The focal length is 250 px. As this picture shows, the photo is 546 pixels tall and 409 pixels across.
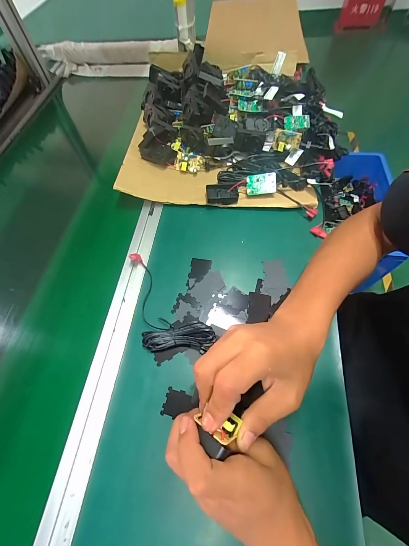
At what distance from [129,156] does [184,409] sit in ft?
1.531

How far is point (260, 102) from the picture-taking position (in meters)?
0.508

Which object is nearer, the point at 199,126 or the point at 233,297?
the point at 233,297

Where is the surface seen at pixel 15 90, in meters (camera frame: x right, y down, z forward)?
(-0.488, -0.470, 0.614)

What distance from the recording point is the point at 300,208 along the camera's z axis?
456 mm

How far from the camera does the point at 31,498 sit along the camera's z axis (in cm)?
76.3

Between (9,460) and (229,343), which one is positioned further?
(9,460)

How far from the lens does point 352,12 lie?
1.810 metres

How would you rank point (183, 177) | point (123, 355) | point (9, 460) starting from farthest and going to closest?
point (9, 460) → point (183, 177) → point (123, 355)

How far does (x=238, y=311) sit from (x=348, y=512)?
0.794 ft

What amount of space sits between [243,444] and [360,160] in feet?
4.103

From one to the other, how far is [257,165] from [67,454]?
0.548 m

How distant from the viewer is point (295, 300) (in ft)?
1.045

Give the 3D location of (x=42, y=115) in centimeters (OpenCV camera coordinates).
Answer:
(-48.9, -47.7, 72.7)

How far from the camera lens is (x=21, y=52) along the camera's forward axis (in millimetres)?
631

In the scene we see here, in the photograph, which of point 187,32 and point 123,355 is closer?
point 123,355

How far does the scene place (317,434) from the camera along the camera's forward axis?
1.022ft

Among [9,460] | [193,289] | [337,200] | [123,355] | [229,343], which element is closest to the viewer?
[229,343]

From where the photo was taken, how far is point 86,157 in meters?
0.941

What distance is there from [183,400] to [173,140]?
49.6cm

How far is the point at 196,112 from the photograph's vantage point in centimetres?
50.1

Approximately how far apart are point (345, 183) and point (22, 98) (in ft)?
4.188

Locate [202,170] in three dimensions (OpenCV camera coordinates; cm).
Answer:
(-0.4, -21.4, 51.5)
